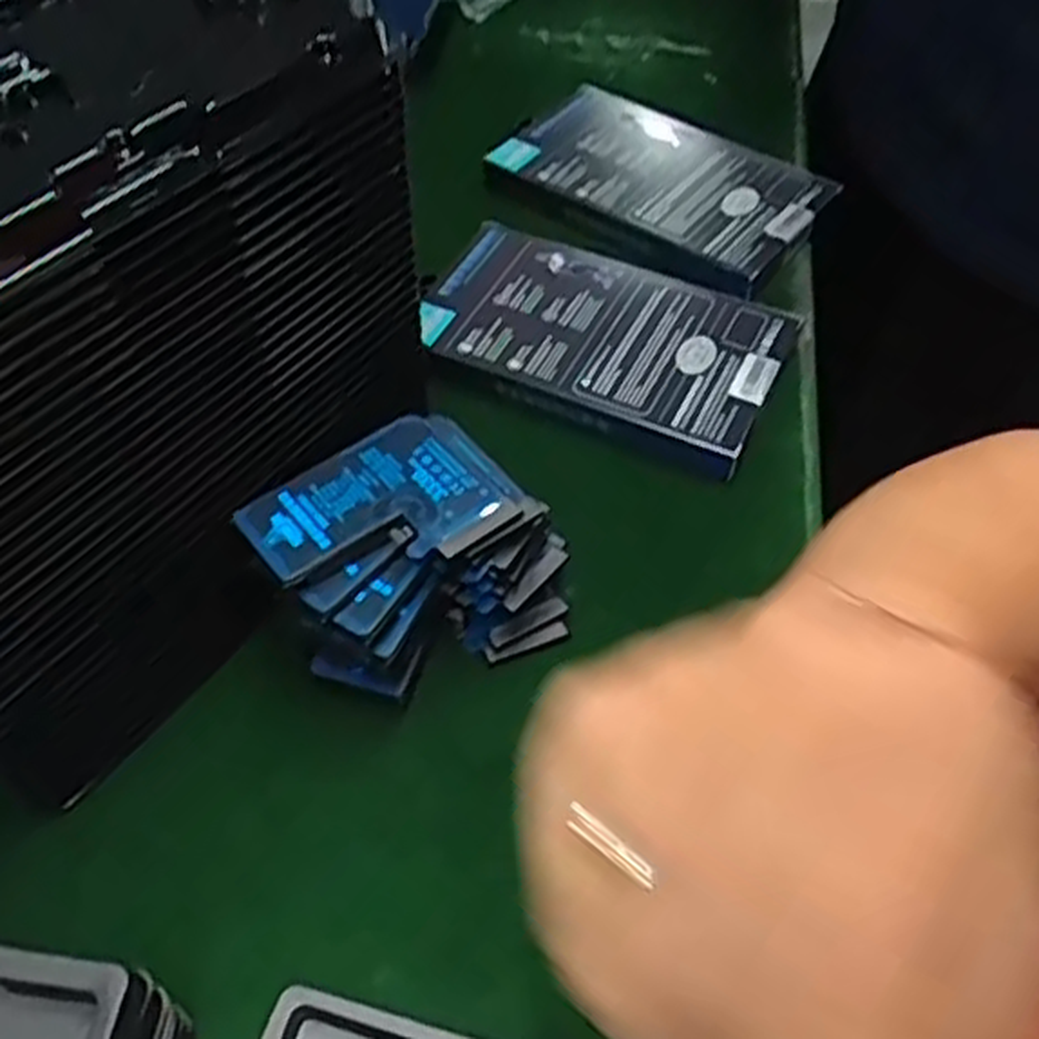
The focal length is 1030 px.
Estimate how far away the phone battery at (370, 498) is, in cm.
34.2
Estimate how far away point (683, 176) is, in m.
0.520
